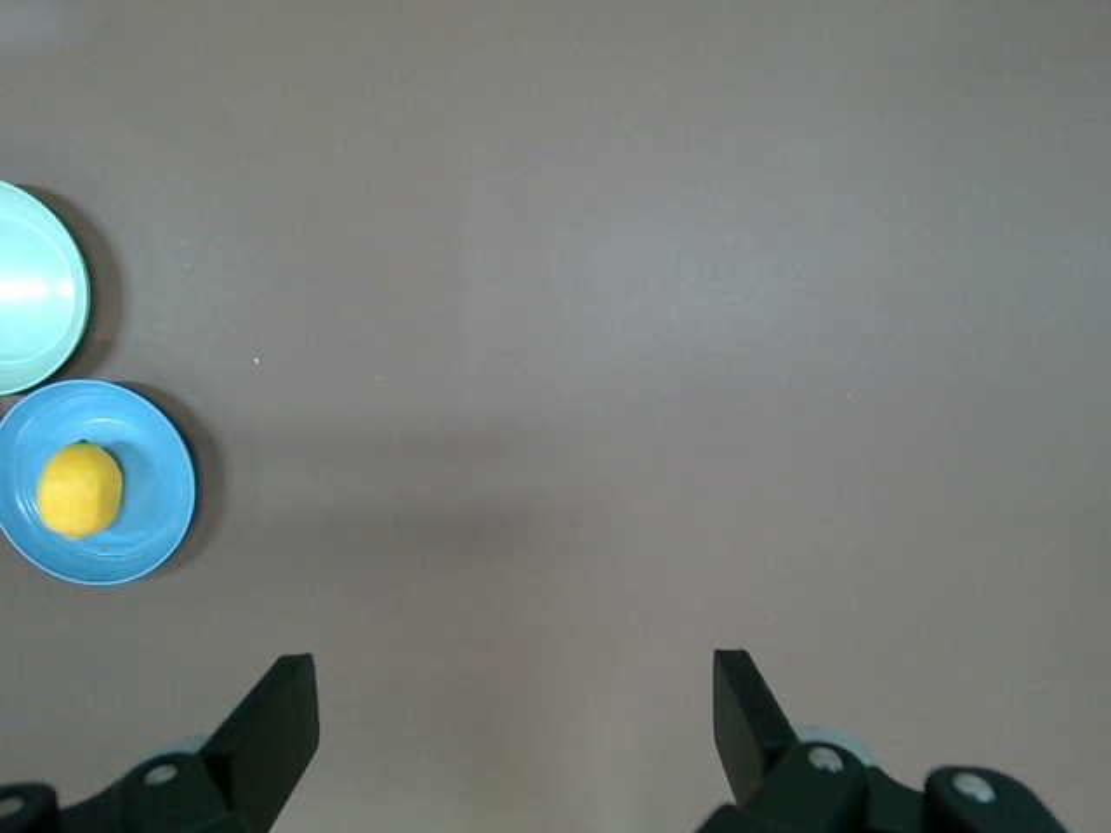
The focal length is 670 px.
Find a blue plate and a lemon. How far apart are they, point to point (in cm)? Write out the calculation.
Blue plate: pixel (59, 415), depth ≈ 63.9 cm
Lemon: pixel (82, 481), depth ≈ 59.1 cm
Difference in the image plane ≈ 8.1 cm
Depth difference = 63.9 - 59.1 = 4.8 cm
Straight-line distance = √(difference in the image plane² + depth difference²) = √(8.1² + 4.8²) = 9.4 cm
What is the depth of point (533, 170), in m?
0.604
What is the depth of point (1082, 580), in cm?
63.5
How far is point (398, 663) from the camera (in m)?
0.668
